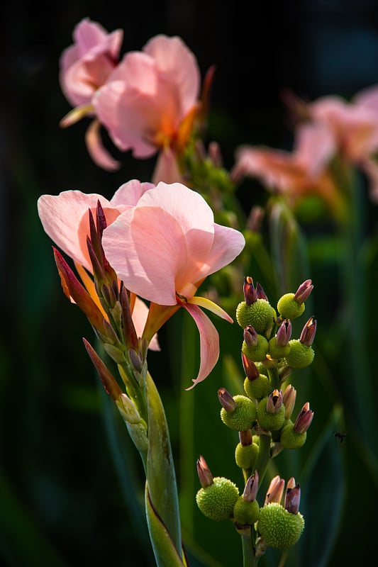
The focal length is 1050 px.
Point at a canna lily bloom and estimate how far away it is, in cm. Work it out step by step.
Pixel: (173, 259)
Endpoints: (150, 189), (208, 373)
Size in pixels = √((208 − 150)² + (373 − 189)²) = 193 px
Real size ≈ 8.8 cm
Depth = focal length × real size / size in pixels = 1050 × 8.8 / 193 = 47.9 cm
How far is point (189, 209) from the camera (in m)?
0.478
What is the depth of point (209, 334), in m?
0.500
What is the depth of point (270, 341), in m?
0.478
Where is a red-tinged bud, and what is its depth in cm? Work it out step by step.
Pixel: (79, 293)
Endpoints: (53, 247), (104, 333)
Size in pixels = √((104 − 53)² + (333 − 247)²) = 100 px
Real size ≈ 4.7 cm
Depth = focal length × real size / size in pixels = 1050 × 4.7 / 100 = 49.4 cm
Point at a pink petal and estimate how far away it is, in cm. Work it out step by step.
Pixel: (204, 342)
Endpoints: (198, 307), (208, 375)
Size in pixels = √((208 − 198)² + (375 − 307)²) = 69 px
Real size ≈ 3.3 cm
Depth = focal length × real size / size in pixels = 1050 × 3.3 / 69 = 50.2 cm
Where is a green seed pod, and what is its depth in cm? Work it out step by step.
Pixel: (279, 526)
Endpoints: (259, 510), (298, 539)
Size in pixels = √((298 − 259)² + (539 − 510)²) = 49 px
Real size ≈ 2.1 cm
Depth = focal length × real size / size in pixels = 1050 × 2.1 / 49 = 45.0 cm
